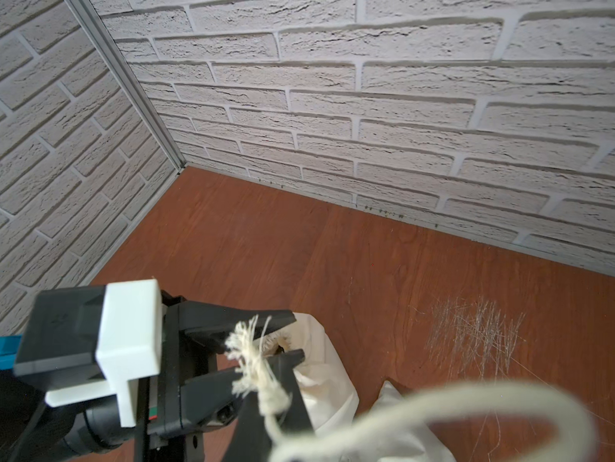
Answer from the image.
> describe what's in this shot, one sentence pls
A black robotic gripper with a white block-shaped part is over a reddish-brown wood surface near white fabric-like items and a blurry cream cord with a frayed end, with white brick-pattern walls behind.
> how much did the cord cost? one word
Unknown
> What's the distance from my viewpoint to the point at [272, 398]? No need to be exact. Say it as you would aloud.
eight centimetres
